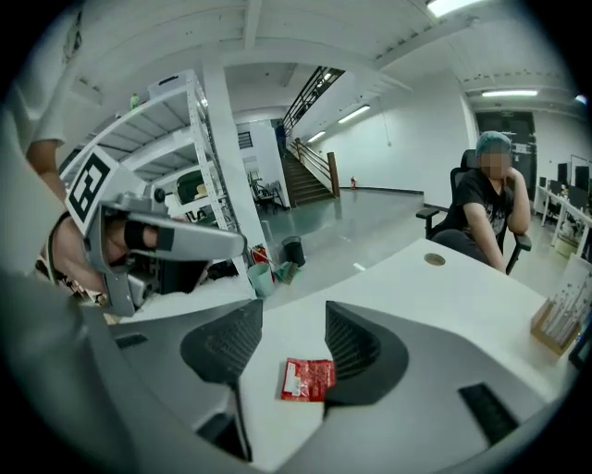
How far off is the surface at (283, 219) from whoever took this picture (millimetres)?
I'd say 2691 millimetres.
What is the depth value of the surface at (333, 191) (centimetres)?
371.9 centimetres, roughly.
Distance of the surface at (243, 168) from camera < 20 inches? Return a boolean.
False
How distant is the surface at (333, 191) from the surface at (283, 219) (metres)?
My estimate is 1.893 metres.
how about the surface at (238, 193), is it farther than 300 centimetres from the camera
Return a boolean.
False
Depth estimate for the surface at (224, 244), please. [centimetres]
It's roughly 11.6 centimetres from the lens.
